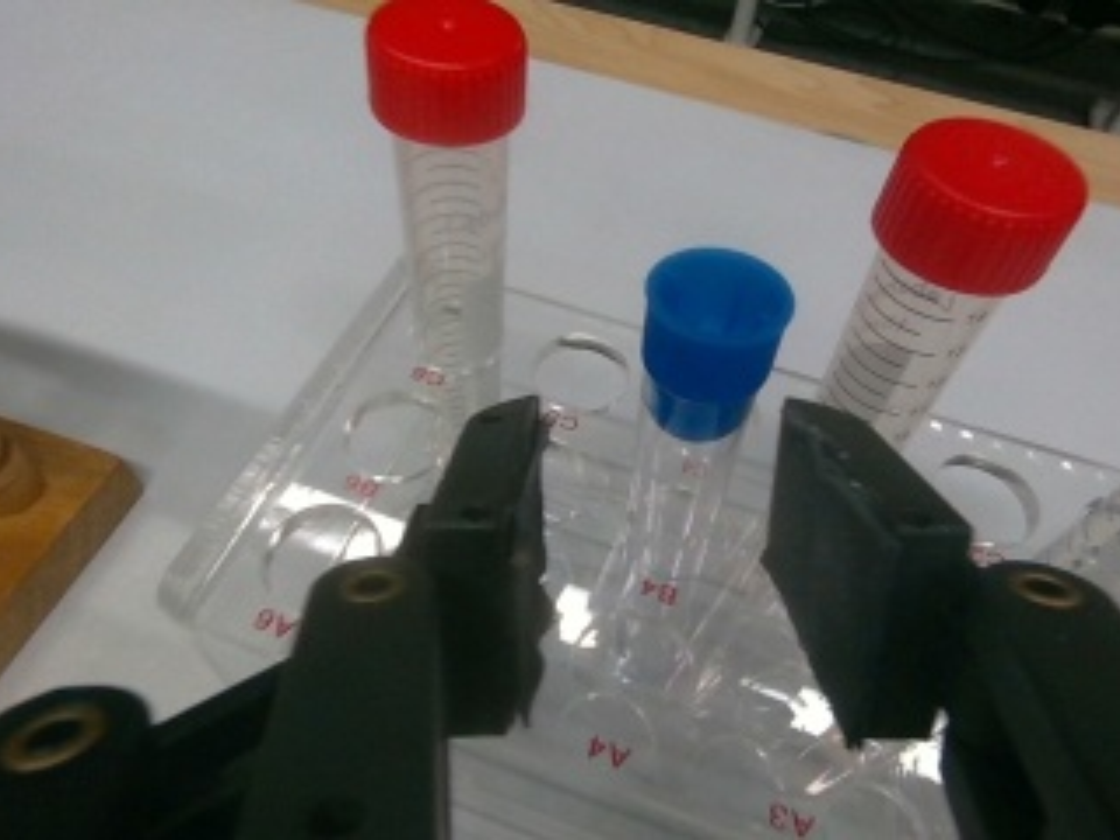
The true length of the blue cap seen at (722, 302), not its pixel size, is 2cm.
